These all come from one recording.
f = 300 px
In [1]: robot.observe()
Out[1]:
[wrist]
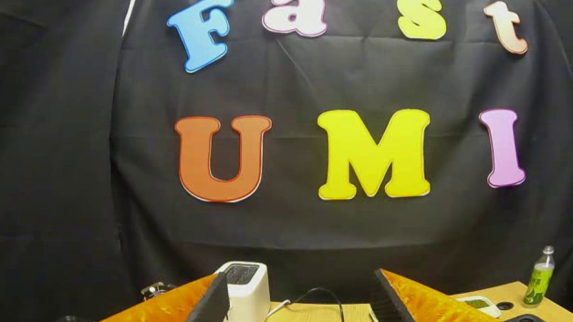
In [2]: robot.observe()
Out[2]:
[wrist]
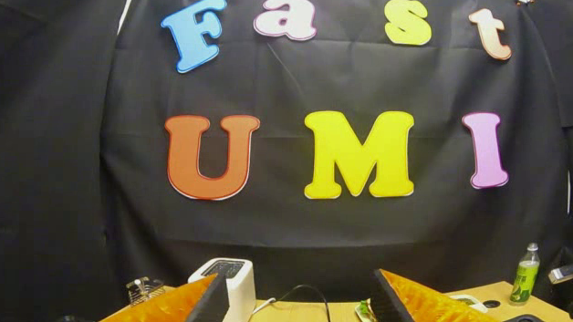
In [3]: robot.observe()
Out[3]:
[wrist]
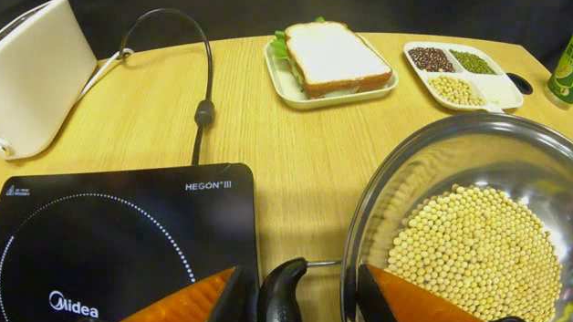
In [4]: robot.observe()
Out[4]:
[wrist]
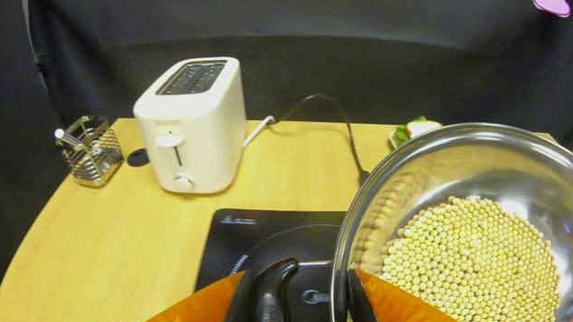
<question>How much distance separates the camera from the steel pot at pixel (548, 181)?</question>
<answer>Depth: 18.4cm.</answer>
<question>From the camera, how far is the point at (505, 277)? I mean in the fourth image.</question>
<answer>16.8cm from the camera.</answer>
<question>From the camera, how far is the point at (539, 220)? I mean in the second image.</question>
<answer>The camera is 82.6cm from the point at (539, 220).</answer>
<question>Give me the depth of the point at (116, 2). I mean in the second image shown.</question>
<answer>It's 86.9cm away.</answer>
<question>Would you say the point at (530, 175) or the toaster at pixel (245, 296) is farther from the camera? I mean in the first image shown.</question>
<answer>It would be the point at (530, 175).</answer>
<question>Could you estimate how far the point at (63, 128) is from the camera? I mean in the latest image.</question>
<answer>Around 64.4cm.</answer>
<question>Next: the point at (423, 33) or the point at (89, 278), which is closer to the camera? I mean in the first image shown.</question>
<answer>Going with the point at (89, 278).</answer>
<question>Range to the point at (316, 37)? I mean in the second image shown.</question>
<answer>Roughly 96.9cm.</answer>
